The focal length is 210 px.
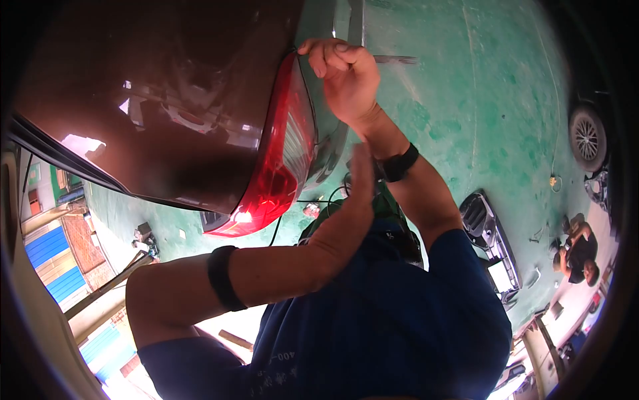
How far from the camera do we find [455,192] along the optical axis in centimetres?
115.0

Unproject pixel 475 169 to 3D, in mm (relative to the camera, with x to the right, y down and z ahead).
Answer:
(1140, -139, 1087)

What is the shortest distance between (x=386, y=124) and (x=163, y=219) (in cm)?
252.0

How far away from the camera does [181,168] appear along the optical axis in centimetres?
18.9

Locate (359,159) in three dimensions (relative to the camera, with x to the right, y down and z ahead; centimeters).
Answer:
(5.4, -3.4, 22.7)

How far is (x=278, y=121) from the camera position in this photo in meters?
0.268

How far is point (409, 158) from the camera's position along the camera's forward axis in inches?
10.47

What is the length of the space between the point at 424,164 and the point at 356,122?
0.382ft

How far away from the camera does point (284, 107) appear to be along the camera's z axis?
10.59 inches

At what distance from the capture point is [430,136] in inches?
44.25

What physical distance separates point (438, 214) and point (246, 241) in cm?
156.5

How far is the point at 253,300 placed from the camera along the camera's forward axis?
0.608 ft

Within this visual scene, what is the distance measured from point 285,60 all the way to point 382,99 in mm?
1107

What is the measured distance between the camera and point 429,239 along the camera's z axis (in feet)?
0.928

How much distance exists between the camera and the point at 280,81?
242 mm

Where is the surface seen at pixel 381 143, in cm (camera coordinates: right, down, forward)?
(9.5, -6.3, 26.5)
